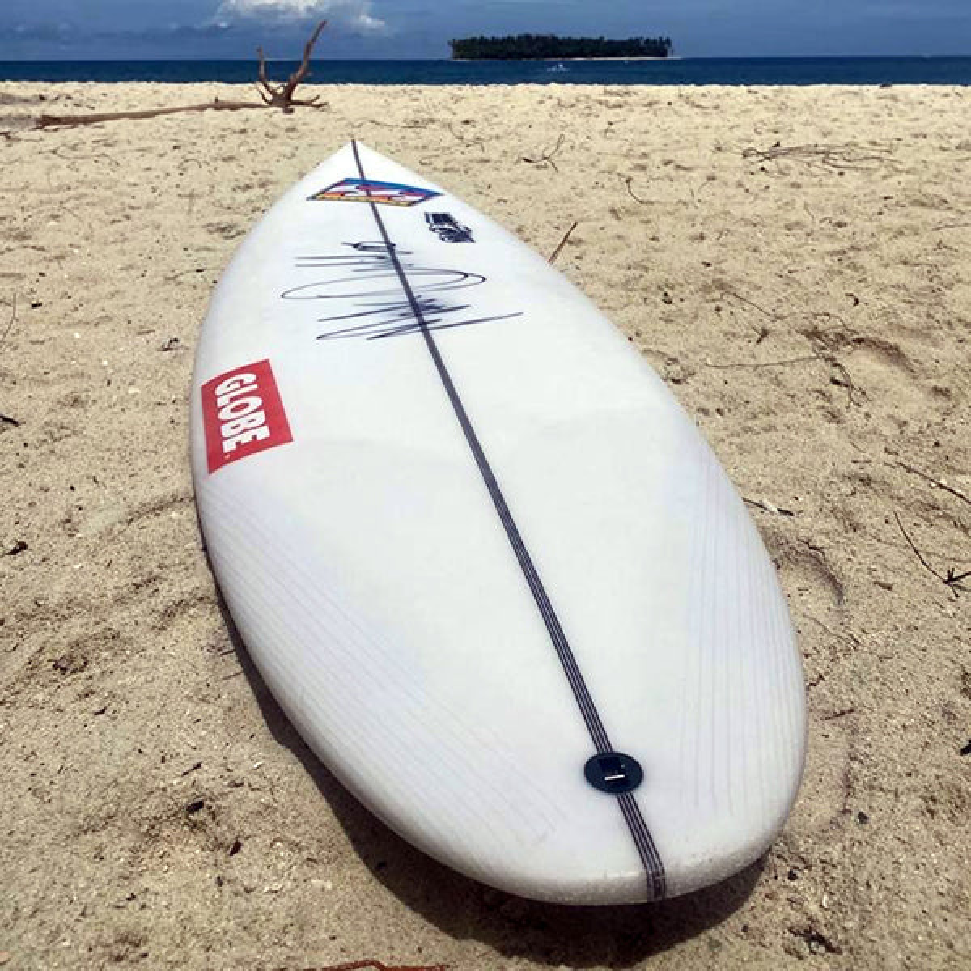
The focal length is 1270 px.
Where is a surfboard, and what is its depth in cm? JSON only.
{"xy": [489, 551], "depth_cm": 119.2}
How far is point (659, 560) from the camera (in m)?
1.19
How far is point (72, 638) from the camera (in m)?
1.25
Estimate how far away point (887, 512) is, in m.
1.41
